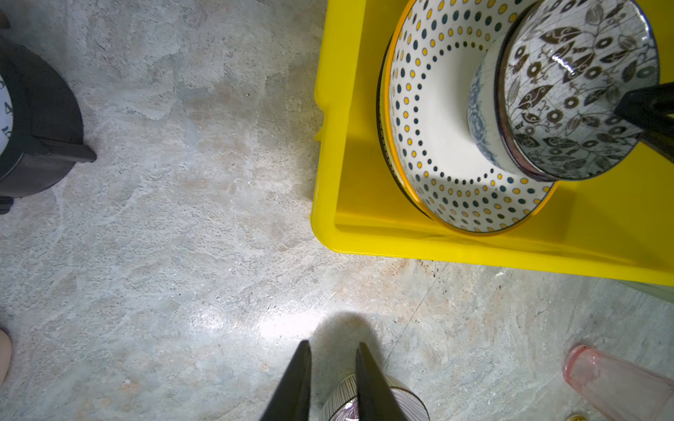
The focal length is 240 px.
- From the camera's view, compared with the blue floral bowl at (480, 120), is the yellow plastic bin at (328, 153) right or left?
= left
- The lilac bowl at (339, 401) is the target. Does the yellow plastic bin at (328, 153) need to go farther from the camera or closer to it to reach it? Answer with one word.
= farther
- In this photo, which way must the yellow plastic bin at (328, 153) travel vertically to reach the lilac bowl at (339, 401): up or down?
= down
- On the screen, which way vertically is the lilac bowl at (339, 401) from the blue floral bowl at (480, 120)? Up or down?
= down
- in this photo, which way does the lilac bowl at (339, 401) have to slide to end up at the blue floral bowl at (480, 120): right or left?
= right
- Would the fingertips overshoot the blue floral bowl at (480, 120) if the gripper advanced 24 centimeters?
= yep
